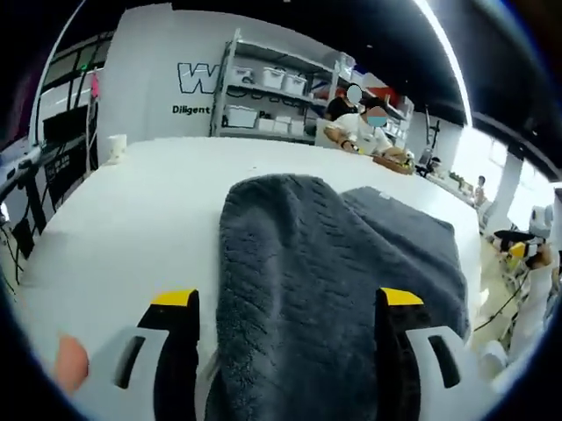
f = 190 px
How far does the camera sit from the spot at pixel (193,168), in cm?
41.8 centimetres
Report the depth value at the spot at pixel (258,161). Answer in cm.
56.9 centimetres
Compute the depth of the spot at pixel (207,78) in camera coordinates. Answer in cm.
189.0 centimetres
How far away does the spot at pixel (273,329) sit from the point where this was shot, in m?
0.115 metres
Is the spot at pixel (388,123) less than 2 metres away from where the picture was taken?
no
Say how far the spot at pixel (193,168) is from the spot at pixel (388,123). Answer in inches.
168.2 inches
